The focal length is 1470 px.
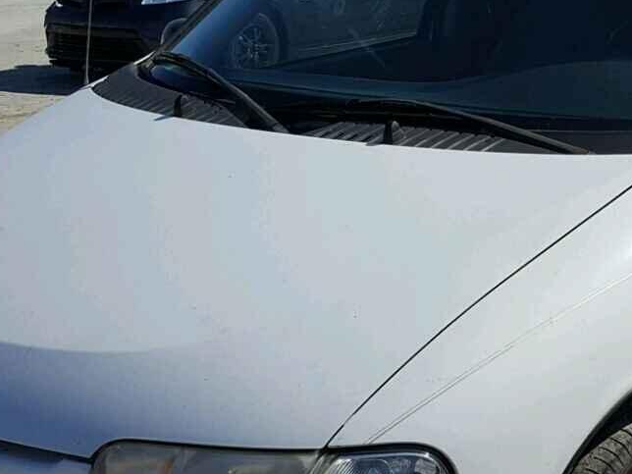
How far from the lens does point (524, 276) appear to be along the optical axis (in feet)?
8.59

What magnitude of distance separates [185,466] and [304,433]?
0.20m

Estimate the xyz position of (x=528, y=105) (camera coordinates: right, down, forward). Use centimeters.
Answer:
(47, -29, 323)

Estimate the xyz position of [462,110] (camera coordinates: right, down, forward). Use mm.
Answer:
(324, -279, 3243)

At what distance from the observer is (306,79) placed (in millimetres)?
3571

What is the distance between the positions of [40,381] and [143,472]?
10.1 inches

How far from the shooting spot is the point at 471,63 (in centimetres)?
342

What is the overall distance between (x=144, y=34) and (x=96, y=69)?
0.77 m

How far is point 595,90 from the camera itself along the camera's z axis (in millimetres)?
3216

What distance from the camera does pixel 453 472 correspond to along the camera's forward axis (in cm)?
239

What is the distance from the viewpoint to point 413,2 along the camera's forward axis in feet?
12.4

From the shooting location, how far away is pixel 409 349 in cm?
246

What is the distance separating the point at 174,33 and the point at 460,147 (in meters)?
1.43

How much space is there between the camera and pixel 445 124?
3.21 m

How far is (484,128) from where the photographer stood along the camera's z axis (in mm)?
3154

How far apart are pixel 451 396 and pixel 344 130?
38.9 inches

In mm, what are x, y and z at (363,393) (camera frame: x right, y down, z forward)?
(77, 255, 2397)

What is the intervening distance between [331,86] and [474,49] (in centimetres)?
35
